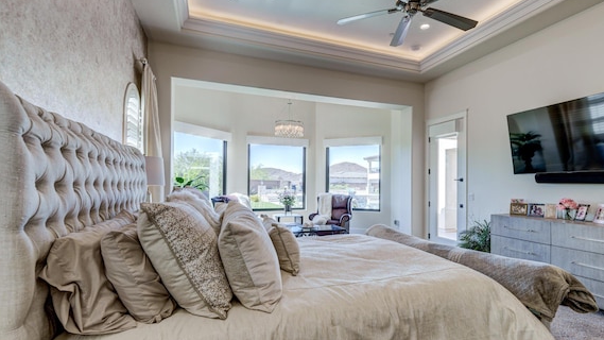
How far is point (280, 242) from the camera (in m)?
1.89
